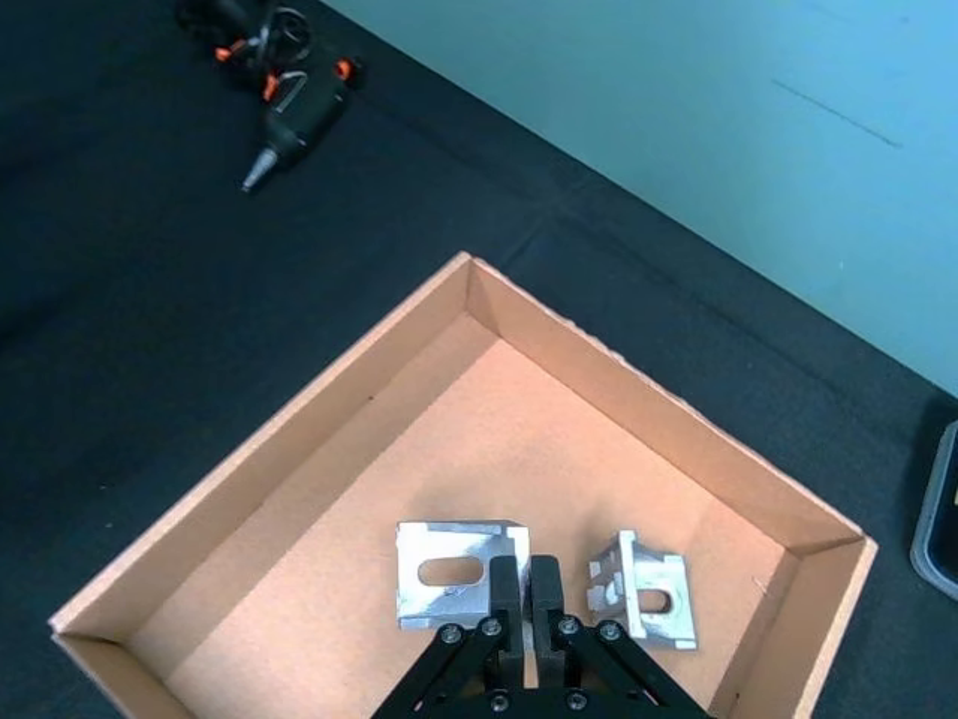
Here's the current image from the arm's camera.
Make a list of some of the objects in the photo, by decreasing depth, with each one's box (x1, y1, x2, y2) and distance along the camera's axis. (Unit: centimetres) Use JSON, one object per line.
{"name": "brown cardboard box", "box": [51, 255, 876, 719], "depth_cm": 22.1}
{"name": "silver metal bracket", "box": [587, 530, 698, 650], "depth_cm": 19.8}
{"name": "silver metal bracket", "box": [397, 521, 530, 629], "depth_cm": 16.1}

